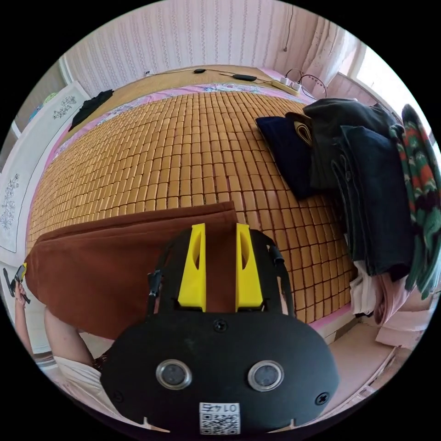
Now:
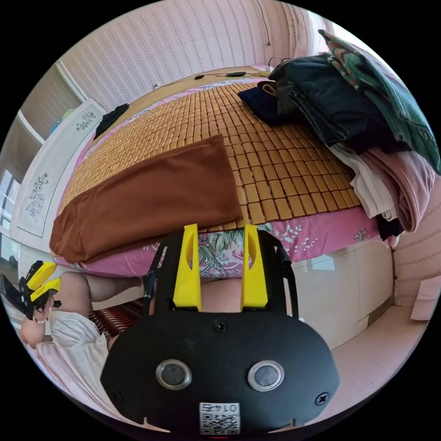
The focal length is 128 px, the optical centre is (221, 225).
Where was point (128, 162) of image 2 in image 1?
[98, 205]
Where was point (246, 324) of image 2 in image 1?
on the gripper
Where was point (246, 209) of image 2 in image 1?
hidden
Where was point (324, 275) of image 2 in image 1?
hidden
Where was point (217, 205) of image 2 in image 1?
hidden
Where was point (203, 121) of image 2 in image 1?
[205, 159]
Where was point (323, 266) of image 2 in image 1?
hidden
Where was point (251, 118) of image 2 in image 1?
[274, 173]
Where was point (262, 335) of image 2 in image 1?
on the gripper
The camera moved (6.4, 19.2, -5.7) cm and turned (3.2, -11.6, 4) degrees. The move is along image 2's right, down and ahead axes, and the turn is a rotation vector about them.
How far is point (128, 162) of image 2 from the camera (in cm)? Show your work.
Match in image 1: (98, 205)
Lens distortion: too large to triangulate
Depth ≈ 33.4 cm
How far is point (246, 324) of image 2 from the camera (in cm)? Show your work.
Match in image 1: it moves with the camera, so can't triangulate
Depth ≈ 4.4 cm
